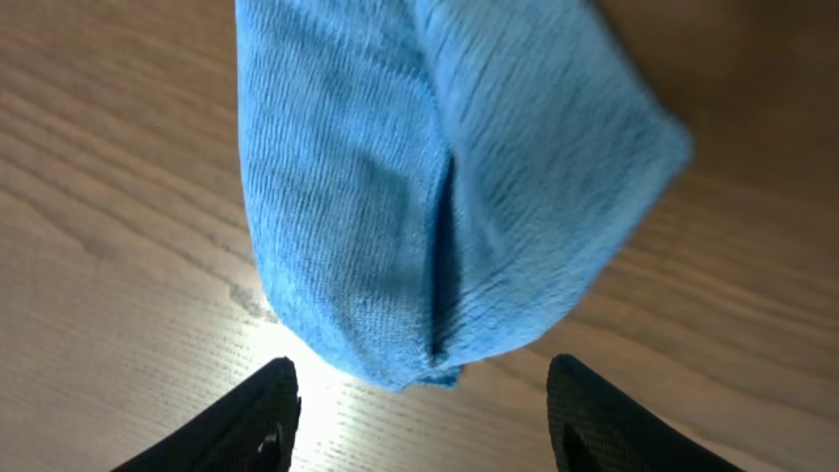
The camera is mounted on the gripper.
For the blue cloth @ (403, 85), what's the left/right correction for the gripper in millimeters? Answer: Estimate: 5mm left.
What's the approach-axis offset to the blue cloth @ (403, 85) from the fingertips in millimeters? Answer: Looks like 98mm.
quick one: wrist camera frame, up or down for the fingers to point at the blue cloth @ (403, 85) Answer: The gripper should go up.
